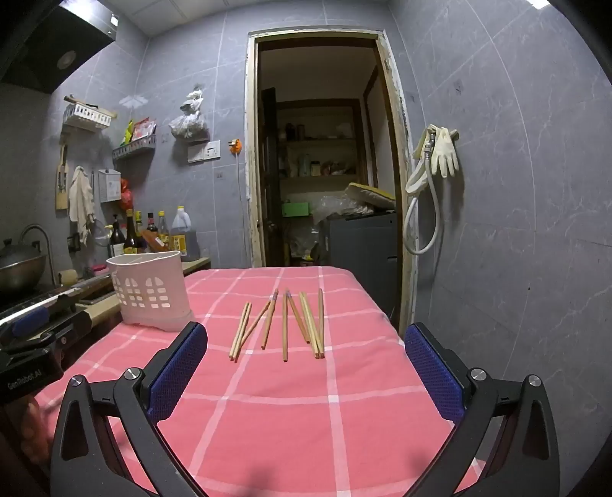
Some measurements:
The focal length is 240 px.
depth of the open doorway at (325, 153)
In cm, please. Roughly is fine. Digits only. 219
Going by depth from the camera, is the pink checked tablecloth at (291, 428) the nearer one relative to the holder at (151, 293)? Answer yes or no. yes
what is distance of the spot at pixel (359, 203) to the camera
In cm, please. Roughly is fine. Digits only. 146
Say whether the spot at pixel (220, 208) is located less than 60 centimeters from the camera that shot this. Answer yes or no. no
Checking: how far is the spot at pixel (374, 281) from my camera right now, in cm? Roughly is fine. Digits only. 142
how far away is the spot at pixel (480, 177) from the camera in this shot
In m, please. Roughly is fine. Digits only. 0.59
